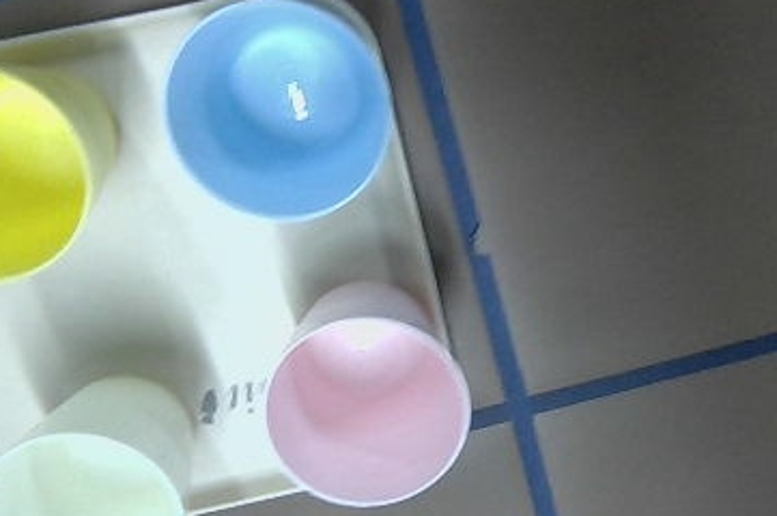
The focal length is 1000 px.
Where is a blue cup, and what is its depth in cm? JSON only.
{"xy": [280, 104], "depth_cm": 38.2}
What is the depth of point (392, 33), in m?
0.419
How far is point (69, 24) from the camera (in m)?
0.403
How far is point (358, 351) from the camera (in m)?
0.426
